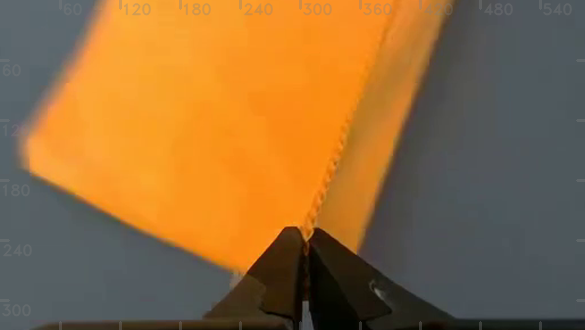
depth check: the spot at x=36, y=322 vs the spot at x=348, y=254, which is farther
The spot at x=36, y=322
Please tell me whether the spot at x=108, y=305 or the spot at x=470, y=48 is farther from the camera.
The spot at x=470, y=48
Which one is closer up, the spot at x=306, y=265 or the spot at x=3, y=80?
The spot at x=306, y=265
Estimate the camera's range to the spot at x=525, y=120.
0.215 m
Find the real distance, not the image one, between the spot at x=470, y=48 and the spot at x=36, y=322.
0.303 m
